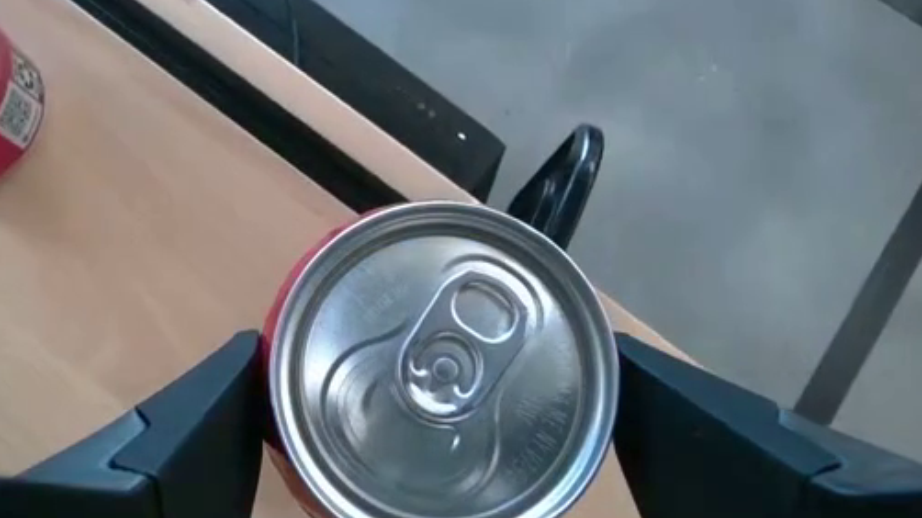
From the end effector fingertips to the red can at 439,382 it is 1.7 centimetres.
